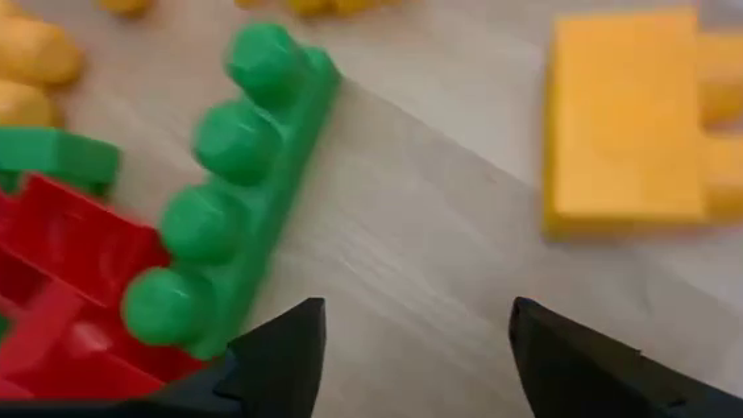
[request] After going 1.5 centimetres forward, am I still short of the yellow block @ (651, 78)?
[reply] Yes
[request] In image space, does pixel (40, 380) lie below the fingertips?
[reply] Yes
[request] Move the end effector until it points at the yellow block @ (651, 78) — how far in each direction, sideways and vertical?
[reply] Right by 6.7 centimetres; up by 5.6 centimetres
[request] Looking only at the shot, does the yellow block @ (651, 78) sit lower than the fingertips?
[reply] No
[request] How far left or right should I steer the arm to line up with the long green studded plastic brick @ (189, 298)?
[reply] Left by 7.7 centimetres
